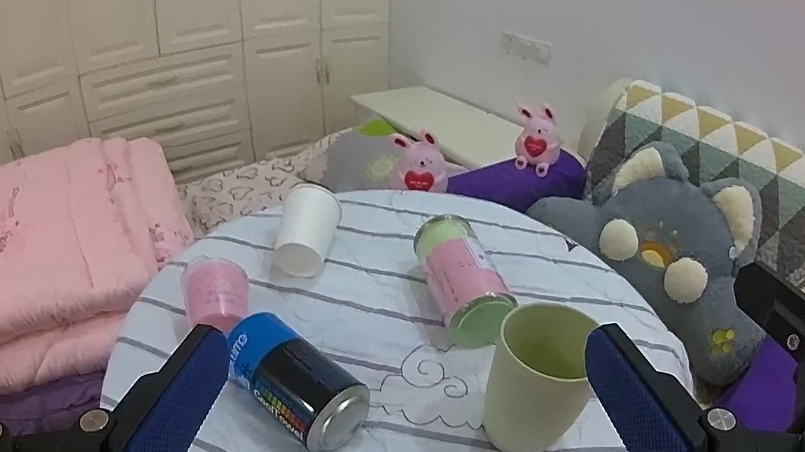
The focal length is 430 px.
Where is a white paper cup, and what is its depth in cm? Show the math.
Pixel: (310, 212)
Endpoints: (280, 221), (332, 240)
Apparent size = √((332 − 280)² + (240 − 221)²) = 55 px
Actual size ≈ 5.9 cm
Distance from the camera = focal length × actual size ÷ apparent size = 430 × 5.9 ÷ 55 = 46.1 cm
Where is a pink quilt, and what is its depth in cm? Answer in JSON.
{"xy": [50, 272], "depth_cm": 64.8}
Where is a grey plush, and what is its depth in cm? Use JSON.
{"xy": [668, 212], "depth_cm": 78.7}
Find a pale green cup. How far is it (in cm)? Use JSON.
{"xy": [536, 395], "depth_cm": 23.6}
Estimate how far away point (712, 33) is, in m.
0.872
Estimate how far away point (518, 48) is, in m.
1.505
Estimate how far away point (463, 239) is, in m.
0.418
